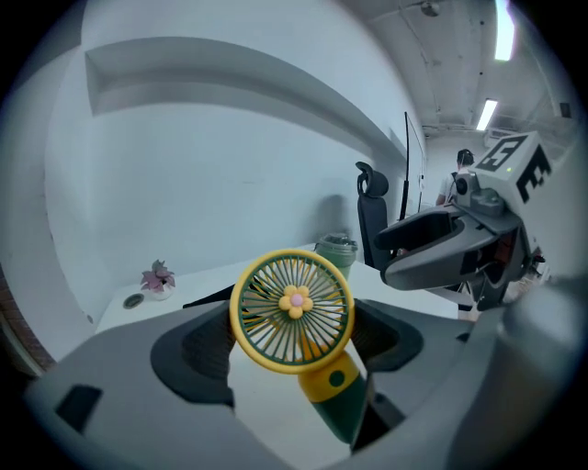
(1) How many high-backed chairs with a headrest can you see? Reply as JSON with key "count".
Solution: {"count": 1}
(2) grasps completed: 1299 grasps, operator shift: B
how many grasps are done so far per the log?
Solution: The log shows 1299 grasps completed.
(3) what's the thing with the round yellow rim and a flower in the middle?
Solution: A handheld fan
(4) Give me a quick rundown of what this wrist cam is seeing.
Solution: The gripper is holding a handheld item with a round, slatted head over a white table by a white wall. A small potted plant and a green container sit on the table. Further back there's a dark high-backed chair, another gripper with a marker cube on it, and a person.
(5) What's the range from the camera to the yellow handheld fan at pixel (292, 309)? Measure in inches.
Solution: 3.4 inches
